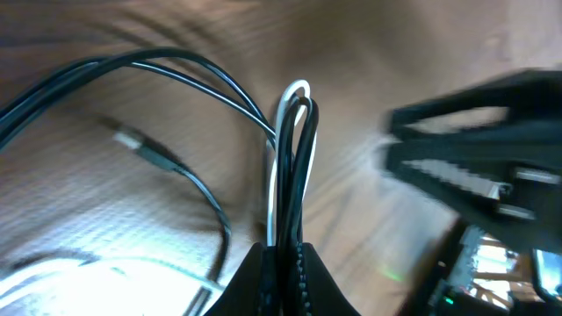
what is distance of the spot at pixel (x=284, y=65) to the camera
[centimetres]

23

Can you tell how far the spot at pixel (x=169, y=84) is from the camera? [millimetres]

170

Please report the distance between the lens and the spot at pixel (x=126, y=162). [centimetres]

16

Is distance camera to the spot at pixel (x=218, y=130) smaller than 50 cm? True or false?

True

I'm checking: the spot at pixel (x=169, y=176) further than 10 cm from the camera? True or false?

True

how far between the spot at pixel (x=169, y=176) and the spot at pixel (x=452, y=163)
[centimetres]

16

